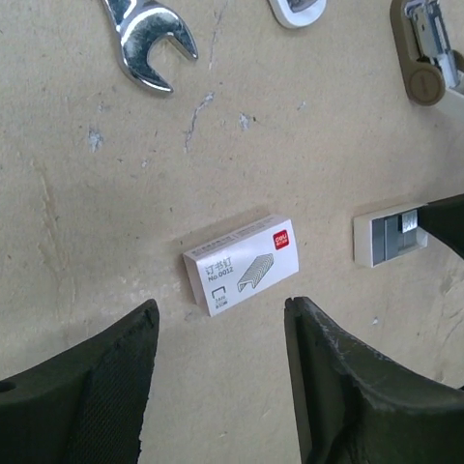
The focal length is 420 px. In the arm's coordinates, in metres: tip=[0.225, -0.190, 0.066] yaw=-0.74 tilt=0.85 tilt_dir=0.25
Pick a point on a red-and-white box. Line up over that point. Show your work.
Red-and-white box: at (241, 264)
Where the gripper would land: (170, 273)
Error right in the image ≈ 0.029 m
Error up in the image ≈ 0.004 m
Image right, in the arm's axes = (cos(yaw), sin(yaw)) = (cos(-0.74), sin(-0.74)) = (0.738, -0.674)
Image up, in the arm's axes = (-sin(yaw), cos(yaw)) = (0.674, 0.738)
Move = error right × image right + error up × image up = 0.029 × (0.738, -0.674) + 0.004 × (0.674, 0.738) = (0.024, -0.017) m
Target = tip + move = (0.225, -0.190) + (0.024, -0.017) = (0.249, -0.207) m
Distance to move = √(0.024² + (-0.017)²) = 0.029 m
Lined up before moving (within 0.02 m)? 0.029 ≥ 0.02, so no
